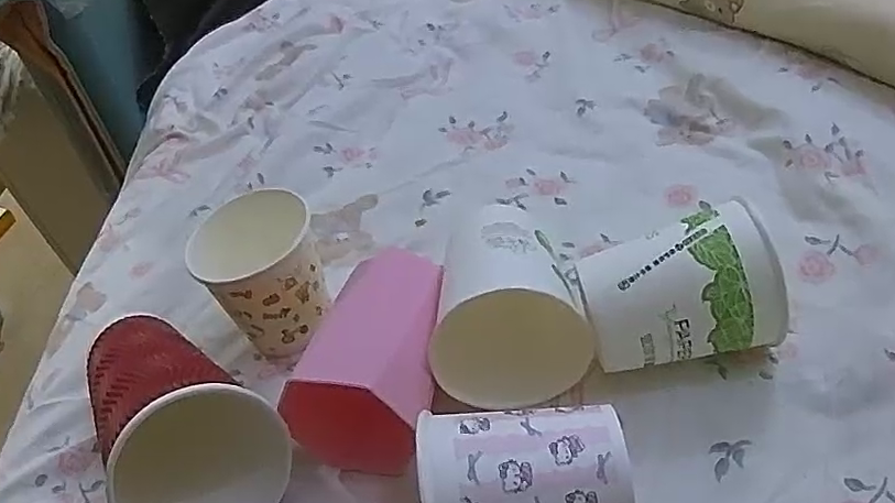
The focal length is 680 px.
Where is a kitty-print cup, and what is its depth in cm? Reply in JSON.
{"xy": [527, 492], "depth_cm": 22.0}
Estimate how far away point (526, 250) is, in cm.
29.6
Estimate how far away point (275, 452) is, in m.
0.28
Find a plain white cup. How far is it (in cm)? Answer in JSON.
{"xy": [511, 310], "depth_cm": 27.3}
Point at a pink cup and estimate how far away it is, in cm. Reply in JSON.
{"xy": [368, 365], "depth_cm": 26.9}
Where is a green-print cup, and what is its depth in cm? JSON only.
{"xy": [681, 294], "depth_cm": 26.6}
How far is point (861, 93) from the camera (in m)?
0.39
